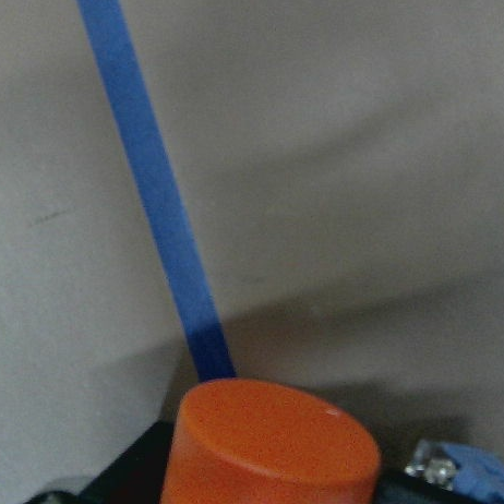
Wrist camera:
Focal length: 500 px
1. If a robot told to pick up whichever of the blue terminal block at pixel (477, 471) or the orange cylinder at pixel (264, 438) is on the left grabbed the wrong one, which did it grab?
the blue terminal block
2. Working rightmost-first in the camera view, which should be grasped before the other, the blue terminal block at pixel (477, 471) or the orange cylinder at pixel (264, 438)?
the blue terminal block
